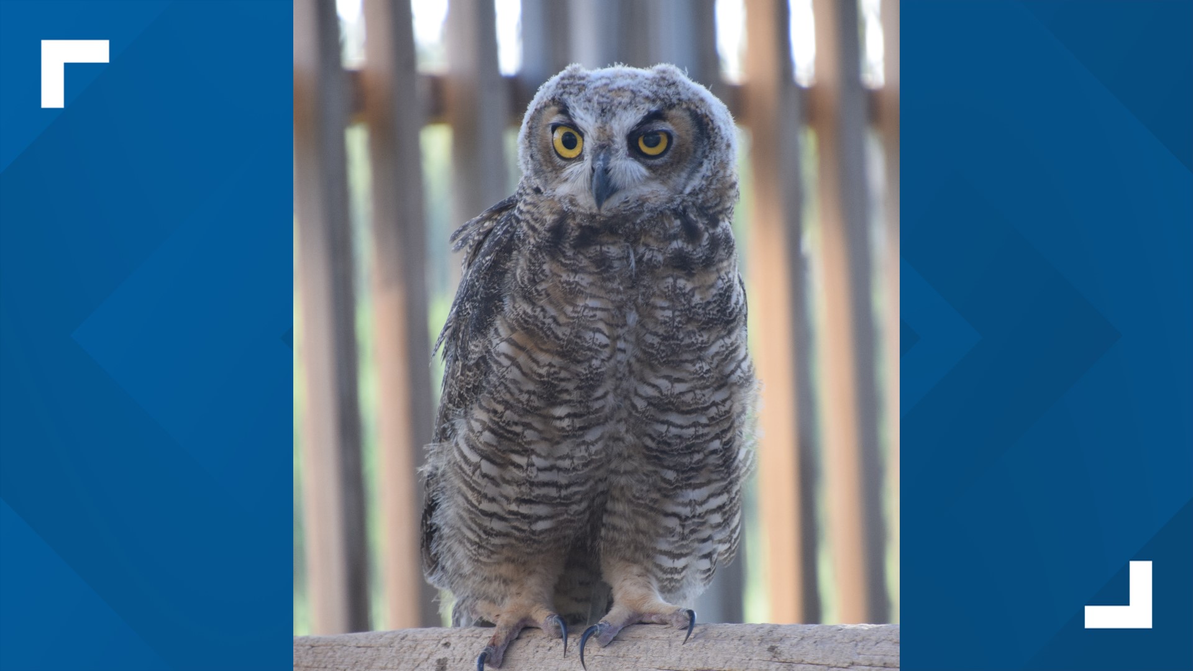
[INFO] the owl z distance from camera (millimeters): 833
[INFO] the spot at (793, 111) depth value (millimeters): 1116
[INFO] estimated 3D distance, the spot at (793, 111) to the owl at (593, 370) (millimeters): 412
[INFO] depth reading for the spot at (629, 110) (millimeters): 820
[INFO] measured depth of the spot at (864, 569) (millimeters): 1182
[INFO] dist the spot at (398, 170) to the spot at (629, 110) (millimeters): 314
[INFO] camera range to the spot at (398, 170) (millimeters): 1062
